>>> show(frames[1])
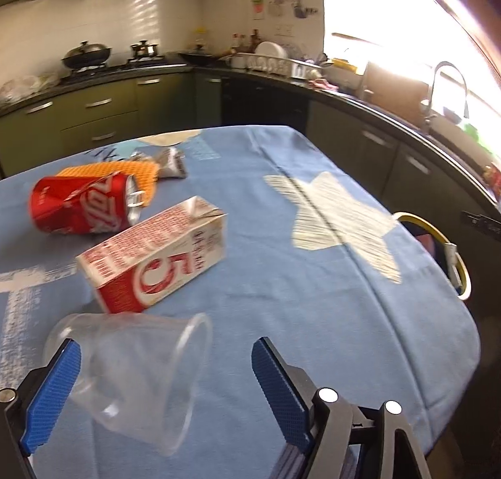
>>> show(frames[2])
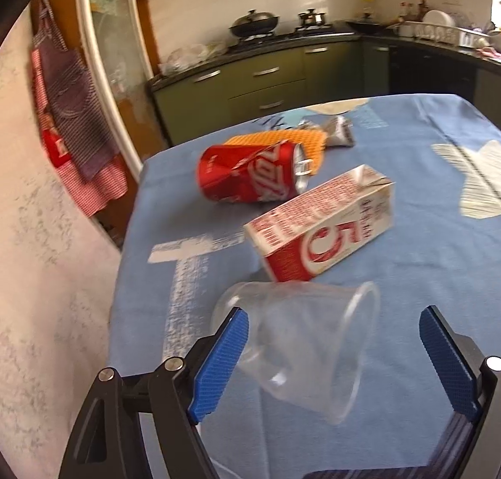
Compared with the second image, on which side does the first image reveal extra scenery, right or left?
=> right
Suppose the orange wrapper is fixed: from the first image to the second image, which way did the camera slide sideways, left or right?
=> left
